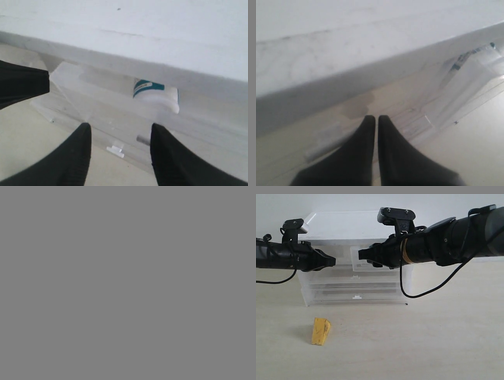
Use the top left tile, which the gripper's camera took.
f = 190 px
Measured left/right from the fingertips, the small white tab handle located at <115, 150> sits 1.1 cm to the left.
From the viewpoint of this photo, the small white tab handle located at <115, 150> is 30.5 cm away.
